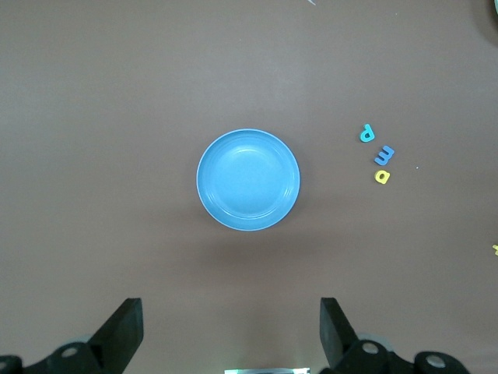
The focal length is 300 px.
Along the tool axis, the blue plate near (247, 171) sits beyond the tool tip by 43.8 cm.
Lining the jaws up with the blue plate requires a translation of 0.3 cm to the right and 6.2 cm up.
